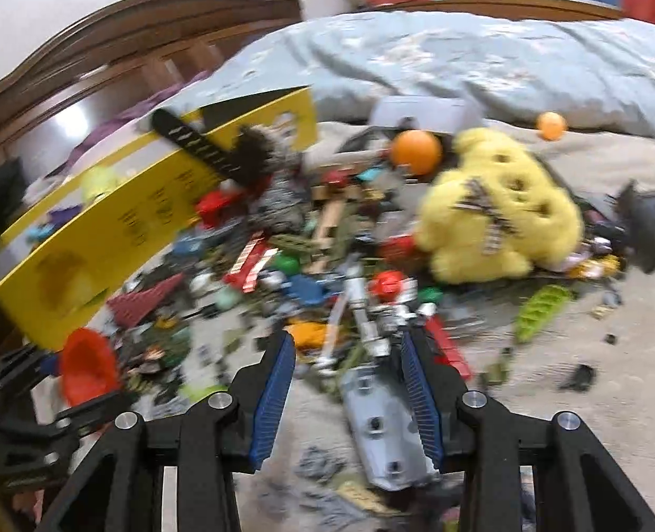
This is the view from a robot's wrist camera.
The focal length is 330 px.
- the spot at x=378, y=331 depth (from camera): 16.2 cm.
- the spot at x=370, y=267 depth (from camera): 19.2 cm.
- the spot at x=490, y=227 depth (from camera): 15.0 cm.
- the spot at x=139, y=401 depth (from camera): 17.9 cm.
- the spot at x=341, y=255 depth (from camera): 22.5 cm.
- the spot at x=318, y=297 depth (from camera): 19.7 cm.
